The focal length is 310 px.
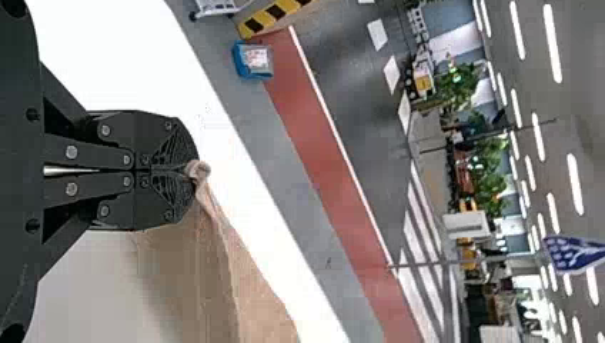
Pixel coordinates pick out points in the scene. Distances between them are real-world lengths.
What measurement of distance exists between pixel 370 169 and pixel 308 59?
1623 millimetres

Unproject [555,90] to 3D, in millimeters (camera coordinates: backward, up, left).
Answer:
(-5473, 1422, -4531)

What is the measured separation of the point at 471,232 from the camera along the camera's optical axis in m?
7.102

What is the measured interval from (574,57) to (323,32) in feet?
12.020

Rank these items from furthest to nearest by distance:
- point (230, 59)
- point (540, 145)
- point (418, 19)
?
point (418, 19)
point (540, 145)
point (230, 59)

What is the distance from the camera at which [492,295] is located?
8.241m

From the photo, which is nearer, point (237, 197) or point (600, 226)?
point (237, 197)

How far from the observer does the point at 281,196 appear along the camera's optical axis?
6.799 ft

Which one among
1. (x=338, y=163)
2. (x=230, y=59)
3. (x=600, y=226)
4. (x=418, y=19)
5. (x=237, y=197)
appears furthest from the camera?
(x=418, y=19)

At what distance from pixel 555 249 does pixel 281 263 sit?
131.63 inches

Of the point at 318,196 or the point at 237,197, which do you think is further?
the point at 318,196

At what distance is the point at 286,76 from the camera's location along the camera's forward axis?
256.4 cm

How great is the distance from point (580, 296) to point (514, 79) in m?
5.687

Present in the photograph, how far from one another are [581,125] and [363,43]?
143.52 inches

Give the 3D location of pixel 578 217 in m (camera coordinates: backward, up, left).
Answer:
(-6.109, -0.952, -5.511)

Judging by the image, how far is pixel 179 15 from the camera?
5.438 feet

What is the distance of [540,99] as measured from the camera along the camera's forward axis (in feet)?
21.768

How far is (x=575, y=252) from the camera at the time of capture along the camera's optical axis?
270.9cm

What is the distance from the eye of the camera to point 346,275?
261.9 centimetres

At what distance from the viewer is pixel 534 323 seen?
8941mm

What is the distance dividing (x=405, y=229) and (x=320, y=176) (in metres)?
2.720

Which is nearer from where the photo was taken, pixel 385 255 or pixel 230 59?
pixel 230 59

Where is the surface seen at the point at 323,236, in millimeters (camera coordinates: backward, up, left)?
(-2439, -522, -162)
